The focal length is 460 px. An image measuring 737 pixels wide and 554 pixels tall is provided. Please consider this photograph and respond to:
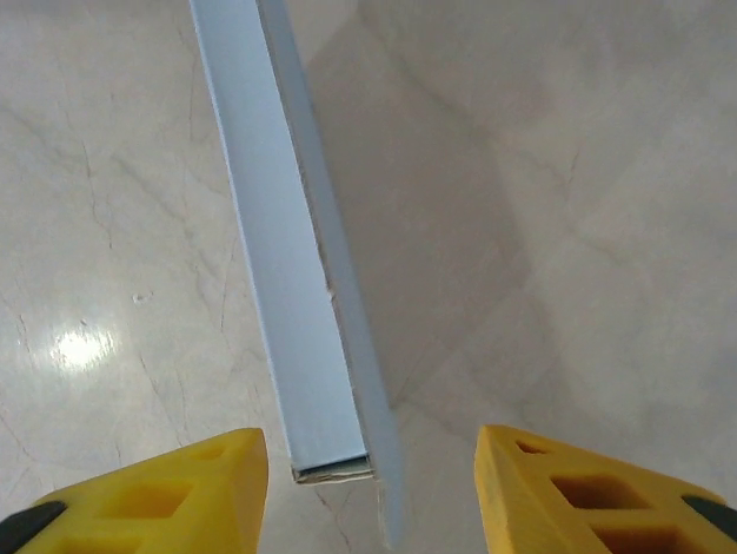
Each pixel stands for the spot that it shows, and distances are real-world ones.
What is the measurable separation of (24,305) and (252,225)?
21.3 centimetres

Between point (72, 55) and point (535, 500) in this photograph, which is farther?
point (72, 55)

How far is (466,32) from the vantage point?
31.3 cm

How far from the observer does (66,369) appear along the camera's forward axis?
266 millimetres

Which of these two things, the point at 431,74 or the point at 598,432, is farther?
the point at 431,74

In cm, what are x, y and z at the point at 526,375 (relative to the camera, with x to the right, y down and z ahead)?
(9.2, 5.7, 27.0)

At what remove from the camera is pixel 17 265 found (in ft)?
0.910

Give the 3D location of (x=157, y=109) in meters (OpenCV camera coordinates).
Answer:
(-0.138, -0.109, 0.299)

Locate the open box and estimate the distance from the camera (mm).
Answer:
(289,291), 143 mm

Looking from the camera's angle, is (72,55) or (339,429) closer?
(339,429)

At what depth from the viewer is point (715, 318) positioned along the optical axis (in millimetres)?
278

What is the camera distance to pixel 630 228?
11.36 inches

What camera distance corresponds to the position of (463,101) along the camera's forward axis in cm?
30.3

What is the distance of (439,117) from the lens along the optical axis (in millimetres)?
301

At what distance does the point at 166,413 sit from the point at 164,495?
0.697 ft

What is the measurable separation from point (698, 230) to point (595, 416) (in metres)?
0.135

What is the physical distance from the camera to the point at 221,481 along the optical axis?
0.234ft

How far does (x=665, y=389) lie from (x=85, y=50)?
426 mm
